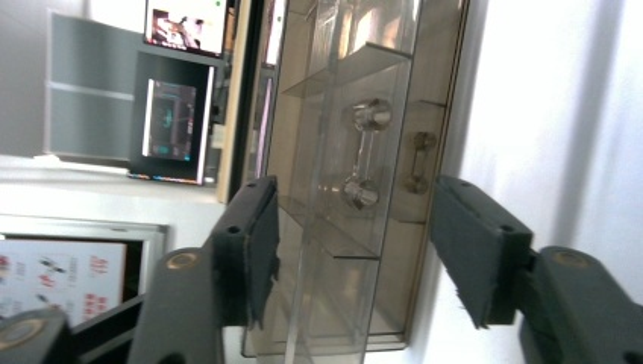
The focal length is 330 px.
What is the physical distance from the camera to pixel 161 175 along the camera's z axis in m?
1.64

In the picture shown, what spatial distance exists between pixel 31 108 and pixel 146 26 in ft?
5.87

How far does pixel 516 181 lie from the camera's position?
14.9cm

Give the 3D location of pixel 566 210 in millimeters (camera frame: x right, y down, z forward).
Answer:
(95, 11, 126)

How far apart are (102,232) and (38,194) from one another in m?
0.24

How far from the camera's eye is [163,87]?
157.6 centimetres

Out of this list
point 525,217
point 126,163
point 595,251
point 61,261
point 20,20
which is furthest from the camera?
point 20,20

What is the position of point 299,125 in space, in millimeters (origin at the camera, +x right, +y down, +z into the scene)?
(-11, -31, 179)

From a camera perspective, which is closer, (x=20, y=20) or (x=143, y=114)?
(x=143, y=114)

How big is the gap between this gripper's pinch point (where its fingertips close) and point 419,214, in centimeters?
10.1

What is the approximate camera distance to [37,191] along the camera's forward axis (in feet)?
3.78

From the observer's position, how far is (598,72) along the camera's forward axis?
0.12 metres

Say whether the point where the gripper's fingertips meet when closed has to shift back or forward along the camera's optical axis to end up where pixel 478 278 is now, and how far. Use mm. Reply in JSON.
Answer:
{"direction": "back", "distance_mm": 36}

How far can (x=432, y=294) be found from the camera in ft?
0.64

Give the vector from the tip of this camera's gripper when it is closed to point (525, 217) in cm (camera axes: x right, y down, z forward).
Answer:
(7.9, 0.9, 3.0)

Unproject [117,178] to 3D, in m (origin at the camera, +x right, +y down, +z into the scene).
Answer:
(-0.978, -0.015, 1.574)

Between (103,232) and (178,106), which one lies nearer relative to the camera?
(103,232)

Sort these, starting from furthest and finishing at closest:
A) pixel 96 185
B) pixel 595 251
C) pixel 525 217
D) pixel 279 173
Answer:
pixel 96 185 > pixel 279 173 > pixel 525 217 > pixel 595 251

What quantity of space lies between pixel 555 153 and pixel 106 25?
2044 millimetres

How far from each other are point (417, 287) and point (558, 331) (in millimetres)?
159

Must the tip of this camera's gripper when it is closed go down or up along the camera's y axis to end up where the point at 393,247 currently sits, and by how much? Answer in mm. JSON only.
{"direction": "down", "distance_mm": 34}

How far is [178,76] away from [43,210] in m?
0.80

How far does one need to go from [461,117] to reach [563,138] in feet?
0.21

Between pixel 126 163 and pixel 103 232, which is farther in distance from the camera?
pixel 126 163

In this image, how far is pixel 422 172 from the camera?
19.2 centimetres

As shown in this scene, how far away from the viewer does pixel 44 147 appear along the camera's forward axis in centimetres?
167.1

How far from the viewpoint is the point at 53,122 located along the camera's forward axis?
5.419 feet
